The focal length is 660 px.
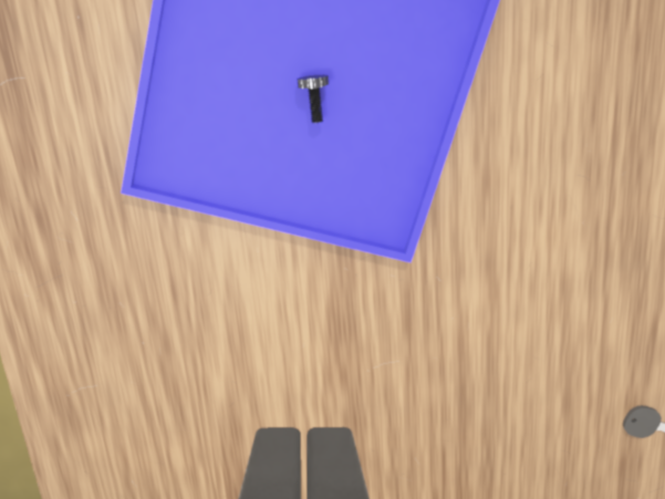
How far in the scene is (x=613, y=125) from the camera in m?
0.43

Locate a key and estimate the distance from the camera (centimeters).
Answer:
(651, 424), 50.9 centimeters

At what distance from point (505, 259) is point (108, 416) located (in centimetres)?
31.1

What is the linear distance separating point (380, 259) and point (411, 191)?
0.05 meters

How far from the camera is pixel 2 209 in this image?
1.410ft

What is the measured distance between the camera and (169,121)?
1.345 ft

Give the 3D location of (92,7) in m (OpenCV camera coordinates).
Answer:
(-0.142, -0.144, 0.386)

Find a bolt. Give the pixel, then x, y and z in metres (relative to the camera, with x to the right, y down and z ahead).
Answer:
(314, 93), at (-0.011, -0.094, 0.395)

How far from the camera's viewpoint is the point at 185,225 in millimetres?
439

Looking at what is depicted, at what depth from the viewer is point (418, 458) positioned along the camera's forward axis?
518 mm

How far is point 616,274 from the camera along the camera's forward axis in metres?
0.47

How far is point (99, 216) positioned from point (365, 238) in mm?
178

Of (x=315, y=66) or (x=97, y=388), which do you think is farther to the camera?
(x=97, y=388)

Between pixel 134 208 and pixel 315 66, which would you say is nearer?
pixel 315 66

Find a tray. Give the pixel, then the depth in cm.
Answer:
(284,29), 39.3 cm

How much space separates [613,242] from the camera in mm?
456

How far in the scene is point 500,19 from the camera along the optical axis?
39.9 cm

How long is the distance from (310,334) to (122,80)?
0.698 ft

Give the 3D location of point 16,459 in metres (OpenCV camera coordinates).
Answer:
(-0.730, 0.485, 1.517)
